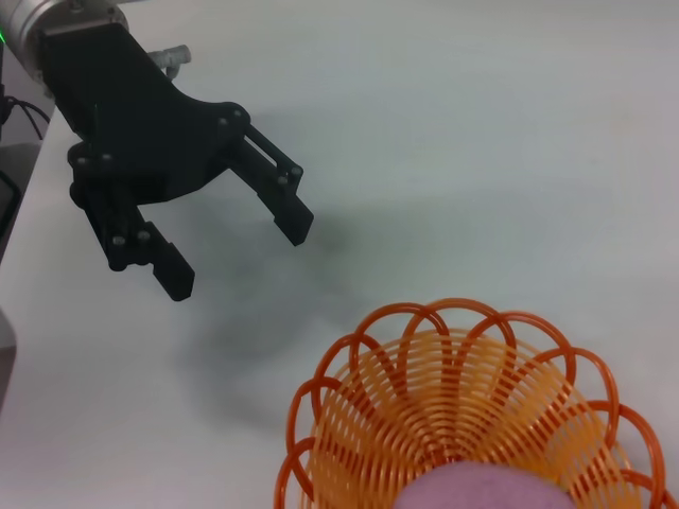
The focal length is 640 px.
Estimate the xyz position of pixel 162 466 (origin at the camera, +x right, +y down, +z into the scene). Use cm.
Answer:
(-7.8, 8.9, 27.5)

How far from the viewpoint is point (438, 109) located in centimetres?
46.6

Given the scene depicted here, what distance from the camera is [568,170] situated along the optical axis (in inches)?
15.79

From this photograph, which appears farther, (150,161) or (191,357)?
(191,357)

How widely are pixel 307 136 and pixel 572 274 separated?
21.0 centimetres

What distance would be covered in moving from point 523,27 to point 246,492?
1.478 feet

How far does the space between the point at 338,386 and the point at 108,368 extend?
0.421 ft

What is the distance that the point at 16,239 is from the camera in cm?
39.5

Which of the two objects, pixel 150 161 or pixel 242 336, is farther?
pixel 242 336

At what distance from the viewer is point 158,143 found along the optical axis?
0.256m

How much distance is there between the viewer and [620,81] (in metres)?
0.473

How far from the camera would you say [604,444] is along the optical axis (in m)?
0.228

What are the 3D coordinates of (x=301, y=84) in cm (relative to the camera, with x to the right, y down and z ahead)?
(-3.5, -13.6, 51.0)

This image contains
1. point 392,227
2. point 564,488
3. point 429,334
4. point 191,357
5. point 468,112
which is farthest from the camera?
point 468,112

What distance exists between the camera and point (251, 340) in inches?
12.66

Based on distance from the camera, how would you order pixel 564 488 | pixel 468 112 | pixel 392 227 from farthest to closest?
pixel 468 112 > pixel 392 227 > pixel 564 488

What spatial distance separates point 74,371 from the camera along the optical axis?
1.040ft

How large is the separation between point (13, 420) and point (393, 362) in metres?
0.178

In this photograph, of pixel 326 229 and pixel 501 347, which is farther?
pixel 326 229

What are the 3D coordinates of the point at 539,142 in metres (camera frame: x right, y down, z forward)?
(0.127, -0.075, 0.426)

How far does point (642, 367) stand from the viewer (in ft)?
0.957

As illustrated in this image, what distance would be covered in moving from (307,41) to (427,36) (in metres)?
0.104

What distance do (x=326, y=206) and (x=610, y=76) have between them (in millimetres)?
245
